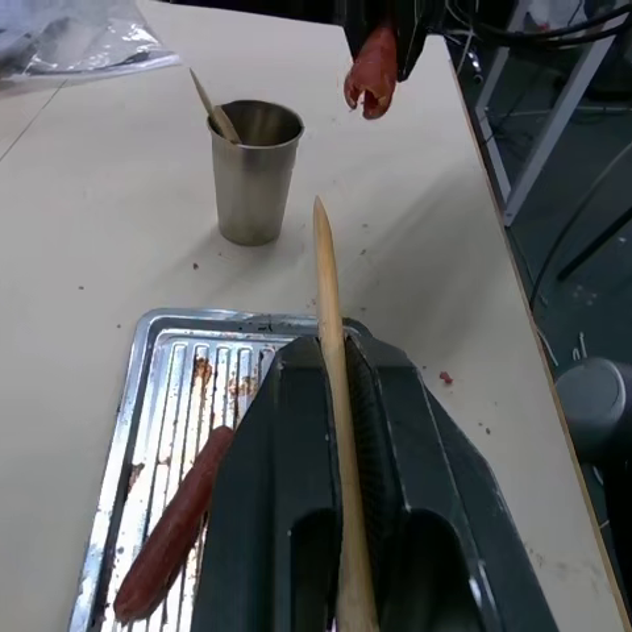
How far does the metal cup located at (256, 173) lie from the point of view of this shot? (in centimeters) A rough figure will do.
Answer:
33cm.
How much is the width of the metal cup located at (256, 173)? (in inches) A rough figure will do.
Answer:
2in.
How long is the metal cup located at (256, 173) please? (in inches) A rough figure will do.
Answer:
4in.
